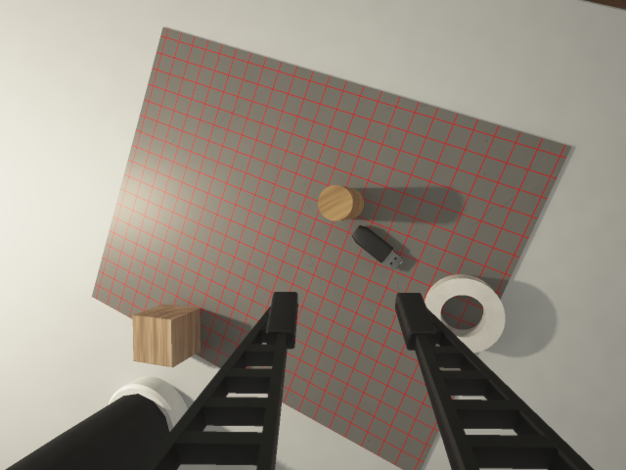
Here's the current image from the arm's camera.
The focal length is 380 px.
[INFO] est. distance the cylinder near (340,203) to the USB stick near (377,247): 5.5 cm.
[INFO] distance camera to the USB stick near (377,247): 31.0 cm.
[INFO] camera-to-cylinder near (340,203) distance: 27.9 cm.
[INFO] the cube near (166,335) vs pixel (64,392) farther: Pixel (64,392).
